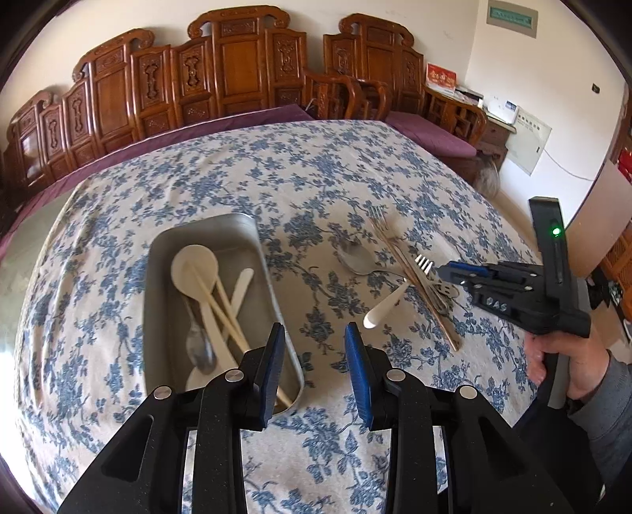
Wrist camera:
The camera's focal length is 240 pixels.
The estimated distance from the bench at (240,69) to the spot at (137,184) is 948 mm.
Along the camera's viewing axis, the spot at (137,184) is 395 mm out.
Of the bench at (240,69) and the pale round-bowled spoon at (194,265), the one nearer the lens is the pale round-bowled spoon.
Taking the pale flat utensil at (241,285) as the reference, the spot at (318,212) is farther away by 99 mm.
The direct distance between the small metal spoon at (200,348) and the grey metal tray at (158,253) works out to 118 mm.
